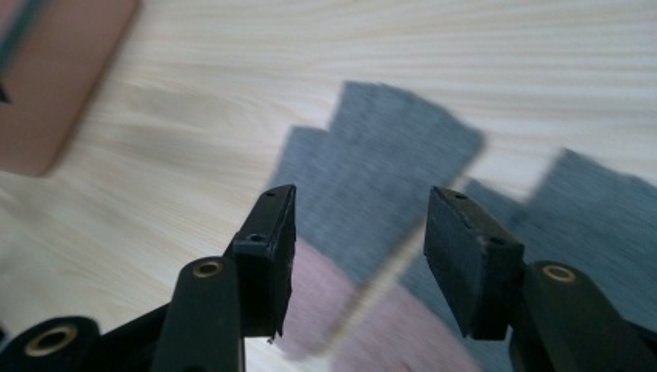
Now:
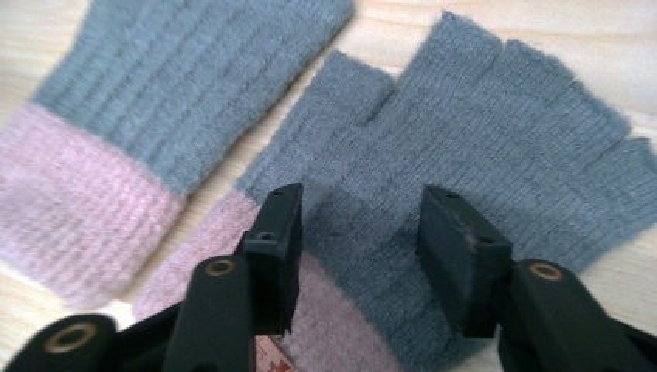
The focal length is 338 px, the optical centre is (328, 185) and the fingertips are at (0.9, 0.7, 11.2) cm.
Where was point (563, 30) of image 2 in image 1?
out of view
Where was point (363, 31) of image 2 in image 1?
[491, 159]
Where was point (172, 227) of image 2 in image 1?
[354, 307]
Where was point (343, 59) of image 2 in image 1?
[477, 187]
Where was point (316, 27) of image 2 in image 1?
[455, 158]
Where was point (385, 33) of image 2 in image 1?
[511, 161]
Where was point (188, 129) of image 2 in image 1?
[364, 238]
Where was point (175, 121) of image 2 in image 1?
[354, 231]
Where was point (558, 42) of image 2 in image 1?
out of view
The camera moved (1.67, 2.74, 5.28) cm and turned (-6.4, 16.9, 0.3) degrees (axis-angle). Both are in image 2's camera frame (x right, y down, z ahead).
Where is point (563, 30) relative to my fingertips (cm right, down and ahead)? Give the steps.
Match in image 1: out of view, so can't triangulate
Depth ~ 11.9 cm
Right of the camera = (x - centre x) * depth / focal length = (563 - 328) * 11.9 / 338 = 8.3 cm
Down from the camera = (y - centre y) * depth / focal length = (30 - 185) * 11.9 / 338 = -5.5 cm
From the fingertips = (right, down, depth) - fingertips = (8.3, -5.5, 11.9) - (0.9, 0.7, 11.2) = (7.4, -6.2, 0.7) cm
If I closed now, would that point be between the fingertips? no
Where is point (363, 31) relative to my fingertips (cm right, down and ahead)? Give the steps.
Match in image 1: (491, 159)
Lens distortion: small
Corrected for the turn = (491, 159) rotated by (6.4, -16.9, -0.3) degrees = (382, 124)
Parallax in y = 124 - 31 = 93 px
Pixels from centre = 124 - 185 = -61 px
Depth = (focal length * move down - pixels from centre * move ahead) / parallax = (338 * 2.74 - (-61) * 5.28) / 93 = (926.12 - (-322.08)) / 93 = 1248.2 / 93 = 13.4 cm
Right of the camera = (x - centre x) * depth / focal length = (363 - 328) * 13.4 / 338 = 1.4 cm
Down from the camera = (y - centre y) * depth / focal length = (31 - 185) * 13.4 / 338 = -6.1 cm
From the fingertips = (right, down, depth) - fingertips = (1.4, -6.1, 13.4) - (0.9, 0.7, 11.2) = (0.5, -6.8, 2.2) cm
If I closed now, would that point be between the fingertips? no
